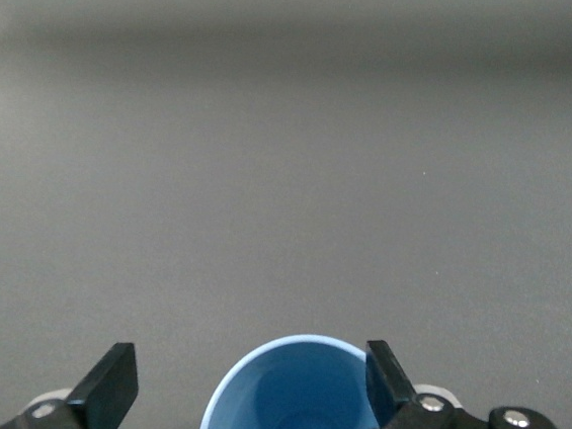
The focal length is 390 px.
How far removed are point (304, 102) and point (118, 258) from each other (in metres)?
0.22

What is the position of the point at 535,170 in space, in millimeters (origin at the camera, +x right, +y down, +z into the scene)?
(200, -35, 317)

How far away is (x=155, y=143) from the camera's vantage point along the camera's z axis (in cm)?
36.1

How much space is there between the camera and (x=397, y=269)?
0.923 ft

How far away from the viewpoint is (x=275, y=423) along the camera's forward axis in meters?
0.22

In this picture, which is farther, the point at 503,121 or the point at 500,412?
the point at 503,121

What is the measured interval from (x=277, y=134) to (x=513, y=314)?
0.760ft

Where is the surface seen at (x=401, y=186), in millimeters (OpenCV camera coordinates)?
(93, -22, 318)

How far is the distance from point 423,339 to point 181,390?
0.16 meters

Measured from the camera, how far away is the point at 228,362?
0.836 ft

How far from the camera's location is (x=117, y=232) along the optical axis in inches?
12.33

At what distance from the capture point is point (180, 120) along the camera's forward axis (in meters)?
0.37

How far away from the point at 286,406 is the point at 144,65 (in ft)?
1.22

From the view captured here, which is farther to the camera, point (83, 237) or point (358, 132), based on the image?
point (358, 132)

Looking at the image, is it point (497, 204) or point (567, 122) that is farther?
point (567, 122)

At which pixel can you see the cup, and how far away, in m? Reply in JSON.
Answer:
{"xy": [296, 403], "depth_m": 0.220}

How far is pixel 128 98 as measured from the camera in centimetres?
39.6

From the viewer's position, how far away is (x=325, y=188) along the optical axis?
1.057ft
